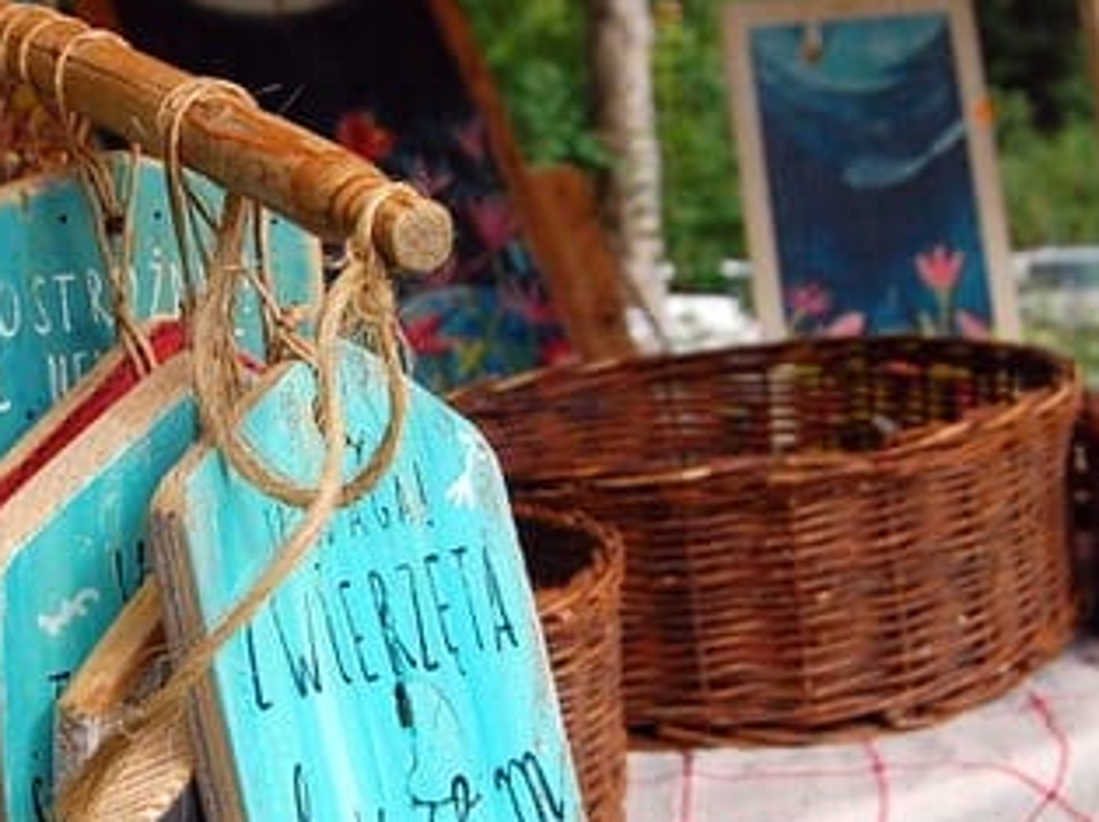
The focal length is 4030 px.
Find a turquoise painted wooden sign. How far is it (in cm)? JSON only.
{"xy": [383, 739], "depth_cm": 161.6}
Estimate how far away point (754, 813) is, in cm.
229.4
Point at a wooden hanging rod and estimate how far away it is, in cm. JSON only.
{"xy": [85, 68], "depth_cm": 169.9}
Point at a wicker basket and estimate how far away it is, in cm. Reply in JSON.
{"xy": [813, 526], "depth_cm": 232.6}
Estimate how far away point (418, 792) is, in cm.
162.4
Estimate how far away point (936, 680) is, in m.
2.40
